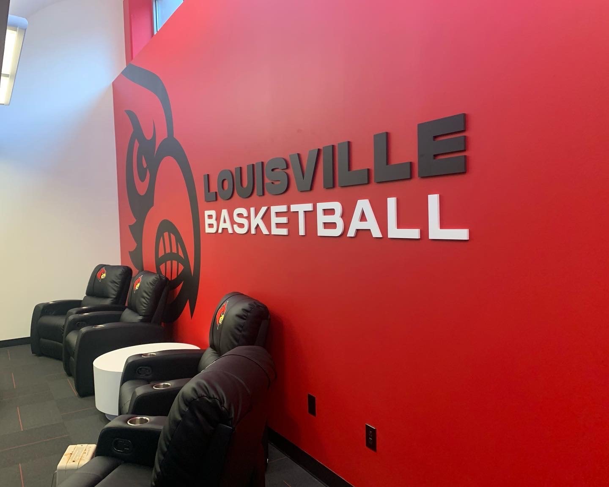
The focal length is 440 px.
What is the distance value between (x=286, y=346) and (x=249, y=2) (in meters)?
2.28

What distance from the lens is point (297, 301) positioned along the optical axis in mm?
2648

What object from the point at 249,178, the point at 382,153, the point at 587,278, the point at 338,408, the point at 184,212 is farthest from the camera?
the point at 184,212

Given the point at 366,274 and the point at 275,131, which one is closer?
the point at 366,274

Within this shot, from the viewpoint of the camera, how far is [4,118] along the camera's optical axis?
544 cm

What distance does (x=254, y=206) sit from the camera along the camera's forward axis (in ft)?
9.87

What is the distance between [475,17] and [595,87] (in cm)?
53

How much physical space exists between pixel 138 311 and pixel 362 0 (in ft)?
11.1

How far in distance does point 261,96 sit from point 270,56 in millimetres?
251

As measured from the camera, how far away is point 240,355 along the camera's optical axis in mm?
1794

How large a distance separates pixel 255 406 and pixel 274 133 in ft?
5.70

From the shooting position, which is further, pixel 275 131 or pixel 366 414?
pixel 275 131

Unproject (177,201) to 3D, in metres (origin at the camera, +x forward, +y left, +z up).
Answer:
(4.27, 1.24, 0.41)

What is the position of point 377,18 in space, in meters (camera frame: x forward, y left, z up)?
(2.00, -0.34, 1.03)

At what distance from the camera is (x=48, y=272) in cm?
575

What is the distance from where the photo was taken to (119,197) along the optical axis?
605 centimetres

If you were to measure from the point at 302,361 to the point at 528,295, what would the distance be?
146cm

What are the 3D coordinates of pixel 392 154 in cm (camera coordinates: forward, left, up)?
(198, -40, 40)

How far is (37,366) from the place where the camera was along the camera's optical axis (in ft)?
15.4

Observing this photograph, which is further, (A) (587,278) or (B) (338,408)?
(B) (338,408)

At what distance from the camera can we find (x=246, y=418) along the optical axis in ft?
4.87

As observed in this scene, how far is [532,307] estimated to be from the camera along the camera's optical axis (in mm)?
1488

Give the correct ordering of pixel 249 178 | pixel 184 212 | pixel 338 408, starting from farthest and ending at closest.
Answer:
pixel 184 212
pixel 249 178
pixel 338 408
